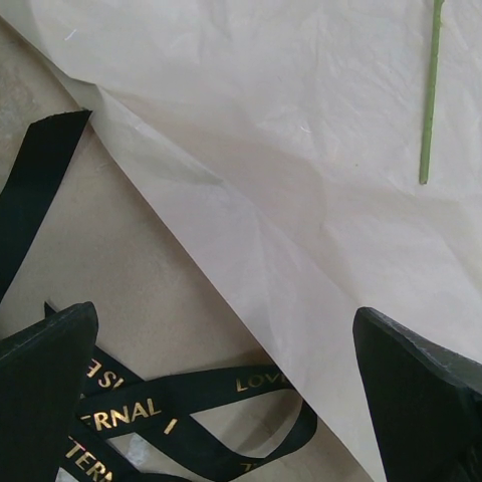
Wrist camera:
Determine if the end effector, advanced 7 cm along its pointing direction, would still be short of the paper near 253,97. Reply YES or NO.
YES.
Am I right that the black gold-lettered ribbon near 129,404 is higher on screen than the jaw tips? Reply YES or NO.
NO.
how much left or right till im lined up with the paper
I'd say 1.2 cm right.
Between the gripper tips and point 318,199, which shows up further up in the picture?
In the picture, point 318,199 appears further up.
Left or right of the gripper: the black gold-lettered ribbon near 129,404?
Hmm, left.
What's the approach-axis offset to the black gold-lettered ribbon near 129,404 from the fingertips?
It's 1.4 cm.
